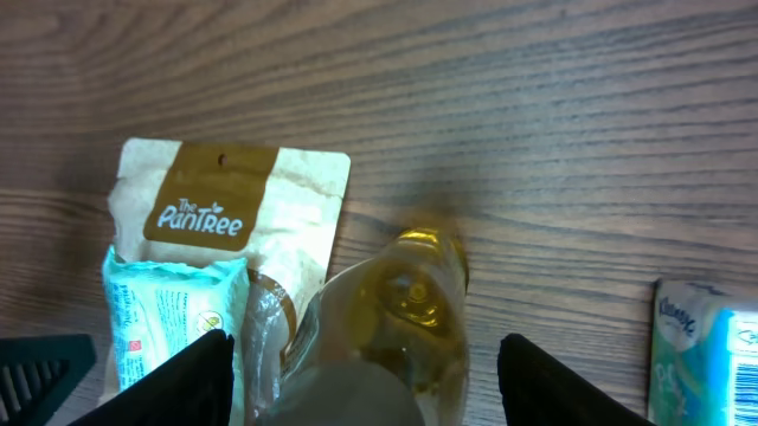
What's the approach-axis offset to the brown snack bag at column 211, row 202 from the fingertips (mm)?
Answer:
129 mm
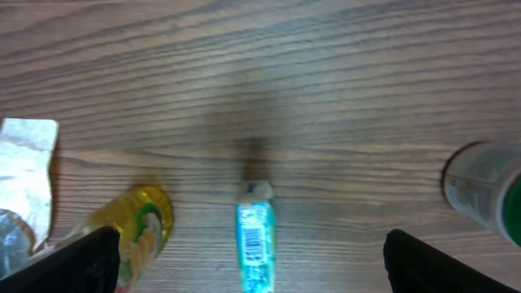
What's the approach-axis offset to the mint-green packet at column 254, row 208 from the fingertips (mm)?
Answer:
75 mm
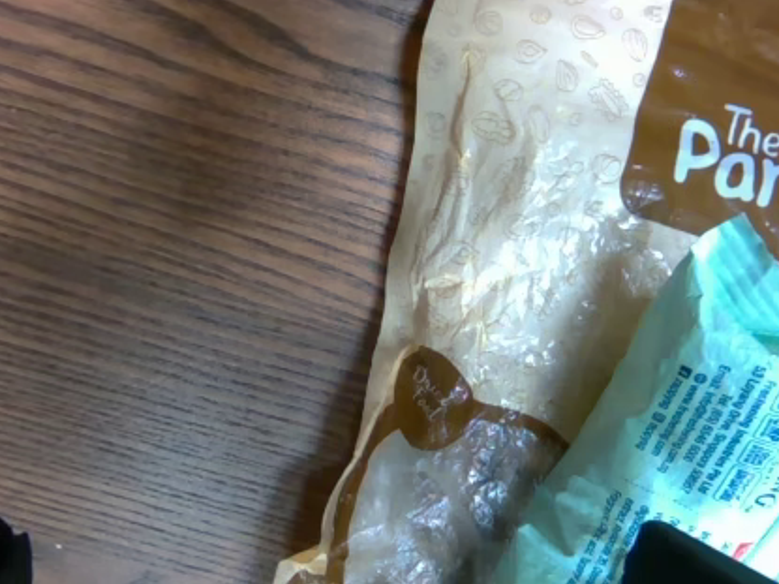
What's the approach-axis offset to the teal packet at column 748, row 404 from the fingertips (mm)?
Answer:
7 mm
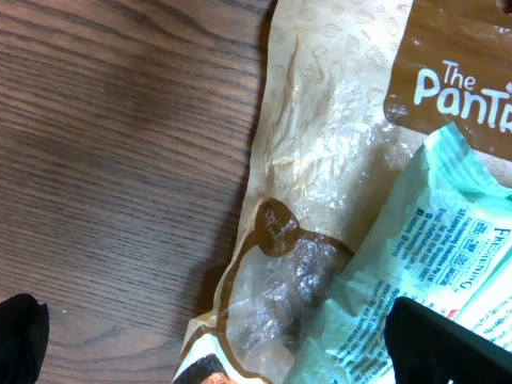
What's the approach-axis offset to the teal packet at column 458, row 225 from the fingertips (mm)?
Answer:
7 mm
